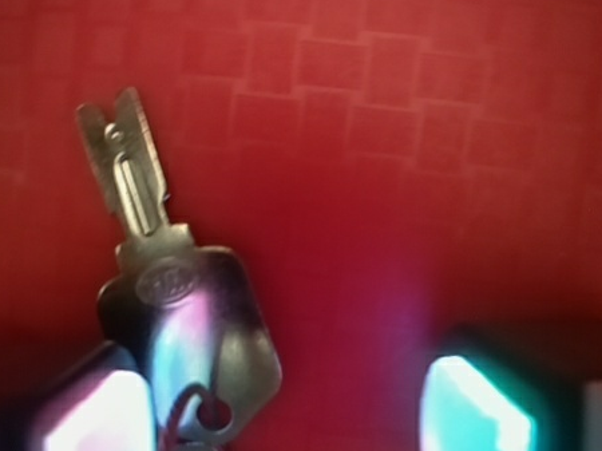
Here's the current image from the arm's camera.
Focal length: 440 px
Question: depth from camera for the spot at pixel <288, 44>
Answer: ~78 millimetres

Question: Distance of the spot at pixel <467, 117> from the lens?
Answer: ~81 millimetres

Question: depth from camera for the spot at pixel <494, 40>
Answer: ~79 millimetres

